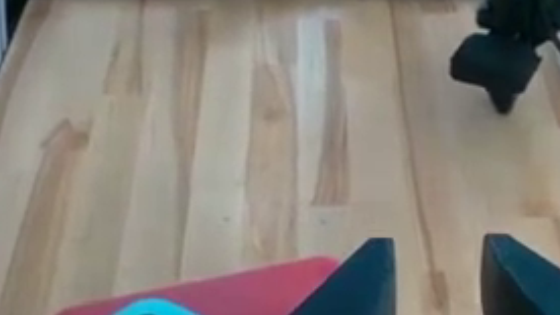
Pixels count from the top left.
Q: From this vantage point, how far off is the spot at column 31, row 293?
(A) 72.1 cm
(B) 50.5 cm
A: B
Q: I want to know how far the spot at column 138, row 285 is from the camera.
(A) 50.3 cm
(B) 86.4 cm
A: A
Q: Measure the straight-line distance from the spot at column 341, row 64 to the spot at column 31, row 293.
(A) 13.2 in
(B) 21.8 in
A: A
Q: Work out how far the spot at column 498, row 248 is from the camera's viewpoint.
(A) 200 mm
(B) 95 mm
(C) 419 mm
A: B
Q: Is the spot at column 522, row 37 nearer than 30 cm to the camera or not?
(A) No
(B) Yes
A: A
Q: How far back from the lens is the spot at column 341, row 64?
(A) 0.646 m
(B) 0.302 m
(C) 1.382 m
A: A
